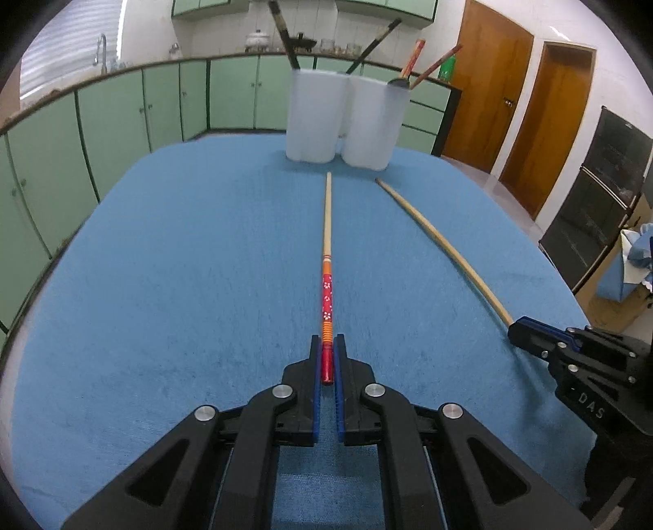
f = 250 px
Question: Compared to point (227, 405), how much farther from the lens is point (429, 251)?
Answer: 10.2 cm

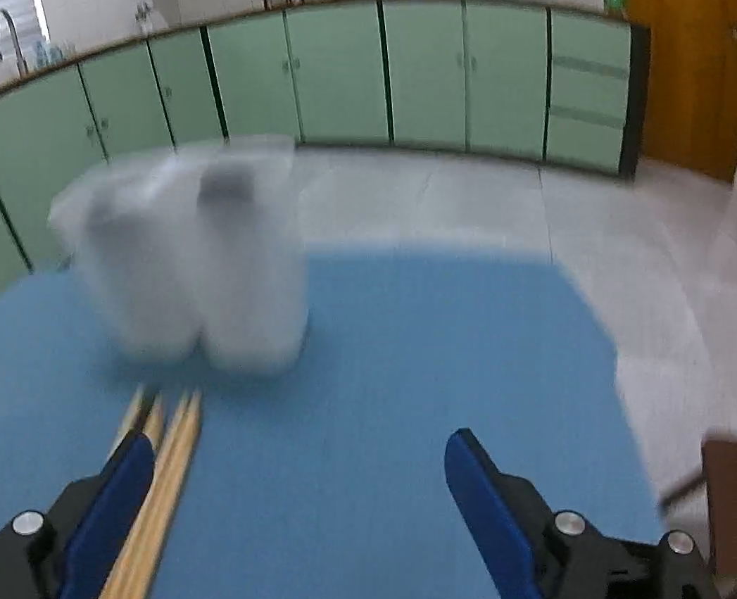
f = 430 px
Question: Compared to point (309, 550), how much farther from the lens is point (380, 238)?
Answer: 120.7 cm

